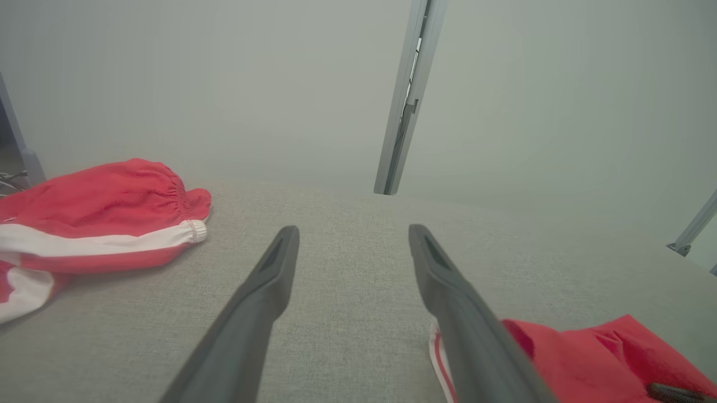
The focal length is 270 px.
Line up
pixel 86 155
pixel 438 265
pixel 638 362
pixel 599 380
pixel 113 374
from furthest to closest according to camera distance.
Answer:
1. pixel 86 155
2. pixel 638 362
3. pixel 599 380
4. pixel 113 374
5. pixel 438 265

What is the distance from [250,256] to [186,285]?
5.9cm

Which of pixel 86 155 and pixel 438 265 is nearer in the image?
pixel 438 265

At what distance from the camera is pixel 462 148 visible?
28.21 inches

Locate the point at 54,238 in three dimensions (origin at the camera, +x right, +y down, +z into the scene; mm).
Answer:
(-234, 18, 201)

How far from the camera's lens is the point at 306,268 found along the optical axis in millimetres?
263

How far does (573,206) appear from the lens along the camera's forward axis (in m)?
0.806

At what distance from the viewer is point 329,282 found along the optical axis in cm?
25.2

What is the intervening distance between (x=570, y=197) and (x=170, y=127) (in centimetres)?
110.6

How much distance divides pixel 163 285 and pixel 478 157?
72.8 centimetres

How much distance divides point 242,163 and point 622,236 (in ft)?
2.740

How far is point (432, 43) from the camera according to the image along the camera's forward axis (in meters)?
0.599

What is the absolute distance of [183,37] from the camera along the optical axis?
573 mm

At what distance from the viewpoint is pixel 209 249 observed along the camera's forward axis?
0.267 m

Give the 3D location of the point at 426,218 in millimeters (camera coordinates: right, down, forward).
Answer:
(99, 5, 397)

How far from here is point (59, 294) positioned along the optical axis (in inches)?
7.85

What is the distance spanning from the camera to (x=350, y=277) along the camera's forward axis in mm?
262

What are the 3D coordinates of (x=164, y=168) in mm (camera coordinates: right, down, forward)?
(-204, -49, 285)

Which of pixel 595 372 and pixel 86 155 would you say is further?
pixel 86 155

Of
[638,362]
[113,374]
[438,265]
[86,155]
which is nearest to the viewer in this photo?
[438,265]

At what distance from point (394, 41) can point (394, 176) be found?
1.045ft

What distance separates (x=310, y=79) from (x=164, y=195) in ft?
1.533

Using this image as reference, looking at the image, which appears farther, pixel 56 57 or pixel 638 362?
pixel 56 57
